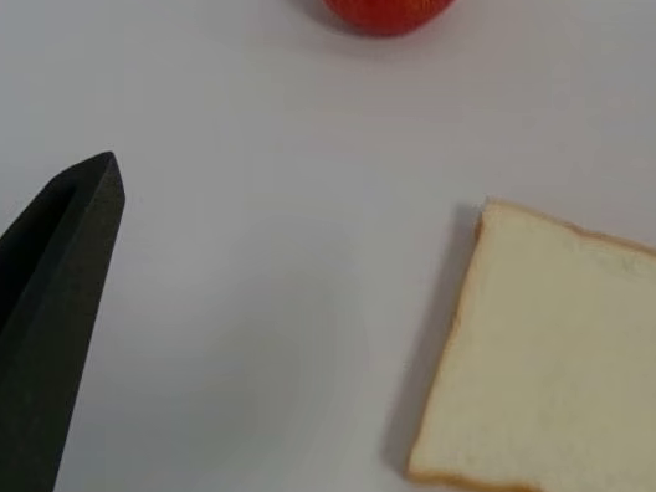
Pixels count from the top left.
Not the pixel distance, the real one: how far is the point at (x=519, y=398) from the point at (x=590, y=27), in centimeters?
Best guess: 20 centimeters.

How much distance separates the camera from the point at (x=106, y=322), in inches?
About 12 inches.

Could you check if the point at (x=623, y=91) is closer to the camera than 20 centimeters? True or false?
false

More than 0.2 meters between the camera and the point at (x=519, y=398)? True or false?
true

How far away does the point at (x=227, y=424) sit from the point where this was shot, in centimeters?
Roughly 29 centimeters from the viewpoint.

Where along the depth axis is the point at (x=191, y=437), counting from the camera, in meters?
The point at (x=191, y=437) sits about 0.29 meters away.

